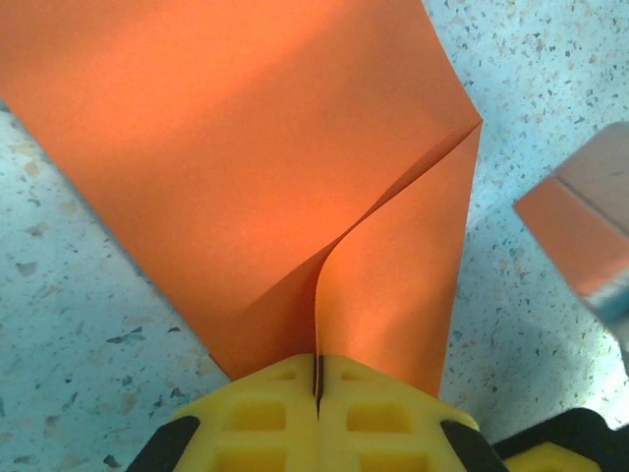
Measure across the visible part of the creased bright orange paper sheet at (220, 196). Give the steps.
Real size ≈ 9.7 cm
Edge pixels: (85, 196), (468, 196)
Apparent size = 468 - 85 = 383 px
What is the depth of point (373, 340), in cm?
10.1
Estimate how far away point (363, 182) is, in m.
0.10
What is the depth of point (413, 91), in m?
0.10
